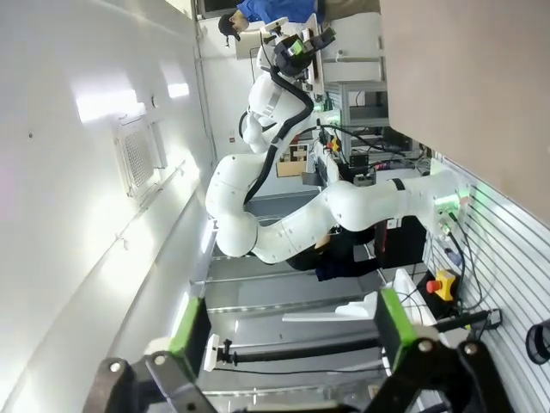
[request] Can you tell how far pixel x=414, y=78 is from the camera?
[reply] 0.71 m
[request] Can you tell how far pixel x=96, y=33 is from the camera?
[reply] 1.95 m
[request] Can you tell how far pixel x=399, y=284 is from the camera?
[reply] 1.07 m
